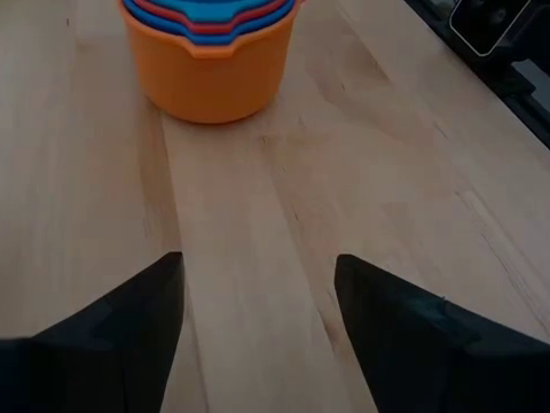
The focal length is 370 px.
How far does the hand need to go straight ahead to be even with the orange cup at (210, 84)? 7.9 cm
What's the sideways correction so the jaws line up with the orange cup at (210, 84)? left by 2.1 cm
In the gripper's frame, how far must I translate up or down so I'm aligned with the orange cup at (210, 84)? up by 5.2 cm
